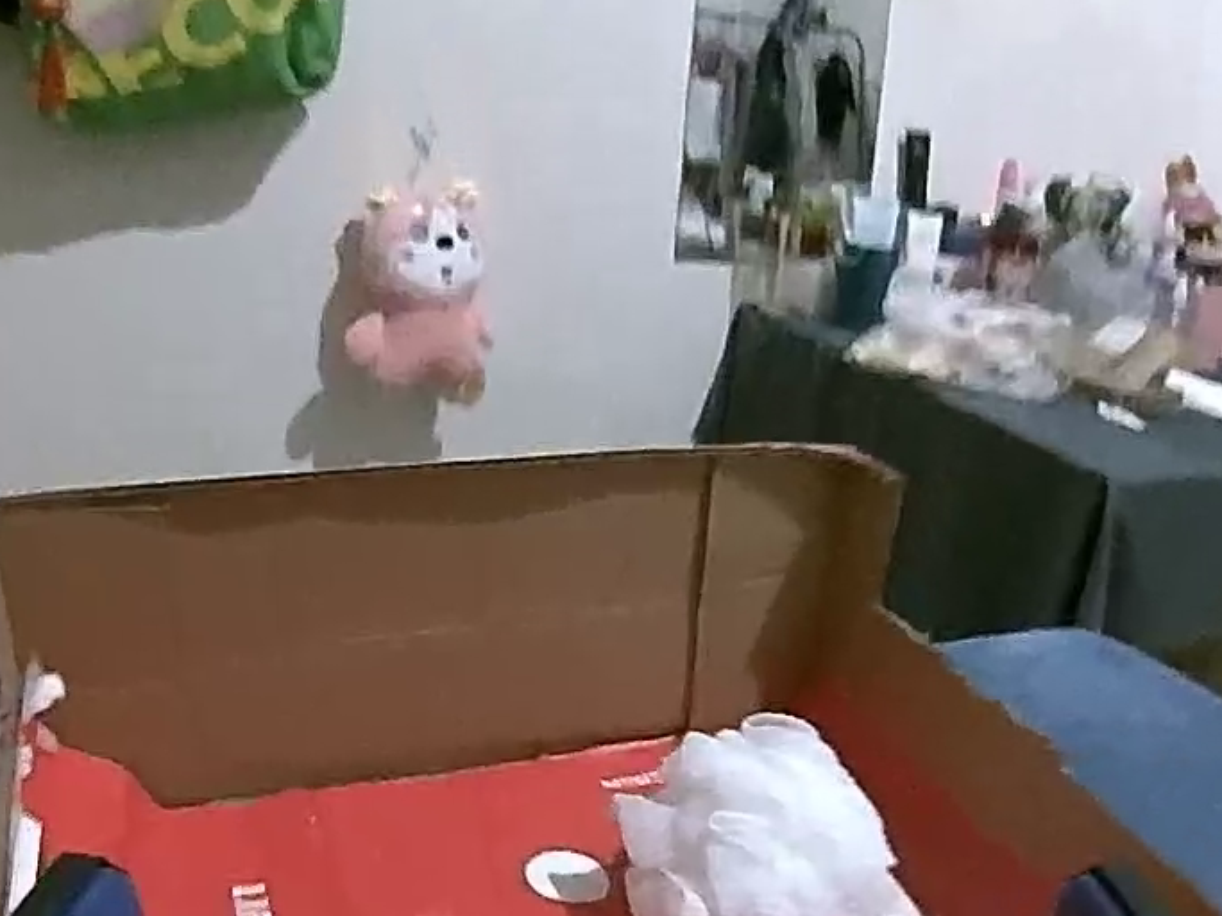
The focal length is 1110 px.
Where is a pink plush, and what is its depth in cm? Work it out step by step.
Position in the image: (424, 335)
Opposite edges: (410, 387), (441, 196)
Size in the image = sqrt((441 - 410)^2 + (387 - 196)^2) = 193 px
True size ≈ 21.8 cm
Distance from the camera = focal length * true size / size in the image = 1110 * 21.8 / 193 = 125.4 cm
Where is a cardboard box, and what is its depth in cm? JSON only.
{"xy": [444, 618], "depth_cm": 43.4}
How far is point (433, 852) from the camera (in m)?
0.413
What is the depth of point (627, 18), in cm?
122.4
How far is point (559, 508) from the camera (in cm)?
43.3
